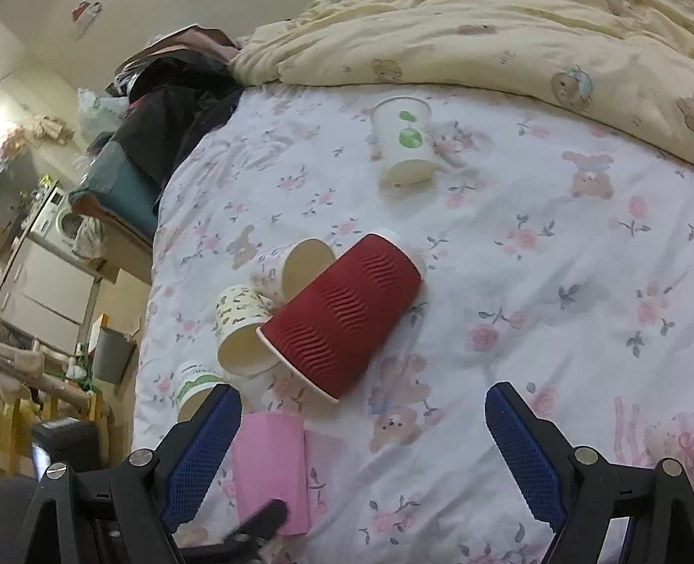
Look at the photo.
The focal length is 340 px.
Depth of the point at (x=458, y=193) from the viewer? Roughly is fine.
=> ~32 cm
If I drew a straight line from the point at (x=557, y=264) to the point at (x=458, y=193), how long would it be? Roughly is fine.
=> ~13 cm
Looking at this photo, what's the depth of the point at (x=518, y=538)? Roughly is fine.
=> ~14 cm
